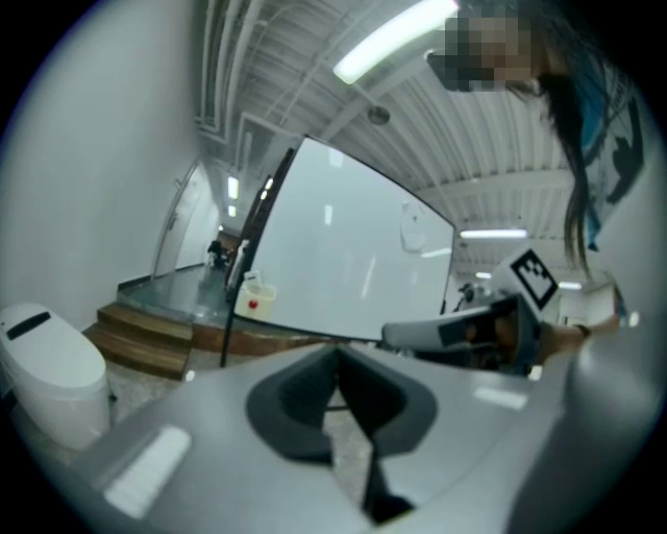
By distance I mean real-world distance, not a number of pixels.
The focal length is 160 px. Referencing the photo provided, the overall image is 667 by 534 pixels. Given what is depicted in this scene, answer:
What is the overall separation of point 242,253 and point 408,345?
2925 millimetres

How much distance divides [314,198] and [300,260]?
0.936 feet

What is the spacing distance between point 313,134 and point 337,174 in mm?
1778

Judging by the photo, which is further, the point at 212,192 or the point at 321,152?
the point at 212,192

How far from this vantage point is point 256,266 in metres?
0.59

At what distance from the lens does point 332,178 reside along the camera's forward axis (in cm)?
70.3

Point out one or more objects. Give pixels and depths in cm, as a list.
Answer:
- small white tray (255, 301): 48.8 cm
- large whiteboard (354, 262): 73.5 cm

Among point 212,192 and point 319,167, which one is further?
point 212,192

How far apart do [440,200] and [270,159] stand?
301.0cm

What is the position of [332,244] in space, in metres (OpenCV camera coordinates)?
(-0.007, -0.101, 0.699)

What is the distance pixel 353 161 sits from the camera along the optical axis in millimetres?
741

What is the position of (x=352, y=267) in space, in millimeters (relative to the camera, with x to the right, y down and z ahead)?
(86, 2, 731)

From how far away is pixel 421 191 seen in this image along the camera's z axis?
2292mm

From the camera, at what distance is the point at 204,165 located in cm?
218.8

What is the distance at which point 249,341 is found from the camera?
1.49 m

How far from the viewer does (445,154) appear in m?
1.49

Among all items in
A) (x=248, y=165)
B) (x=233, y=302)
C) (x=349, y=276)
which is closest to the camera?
(x=233, y=302)

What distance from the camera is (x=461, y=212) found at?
243.1 cm
